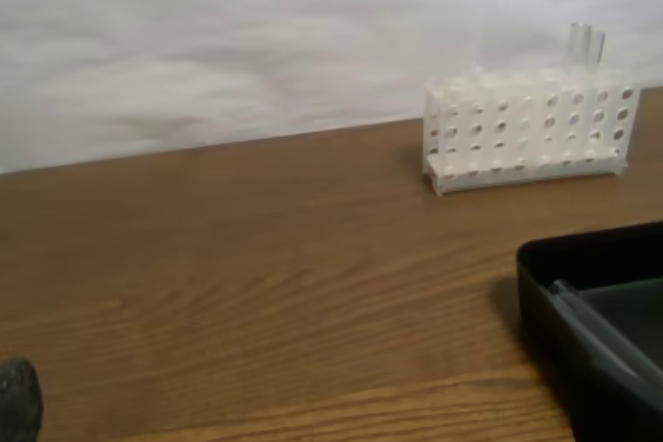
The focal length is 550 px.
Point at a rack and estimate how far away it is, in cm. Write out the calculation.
Pixel: (528, 132)
Endpoints: (425, 120), (639, 94)
Size in pixels = √((639 − 425)² + (120 − 94)²) = 216 px
Actual size ≈ 18.3 cm
Distance from the camera = focal length × actual size / size in pixels = 550 × 18.3 / 216 = 46.6 cm
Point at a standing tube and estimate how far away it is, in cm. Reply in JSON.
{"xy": [586, 48], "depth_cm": 57.5}
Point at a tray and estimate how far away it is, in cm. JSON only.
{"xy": [652, 231], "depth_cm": 35.7}
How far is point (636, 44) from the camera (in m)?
0.659
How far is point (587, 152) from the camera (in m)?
0.489
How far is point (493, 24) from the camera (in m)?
0.619
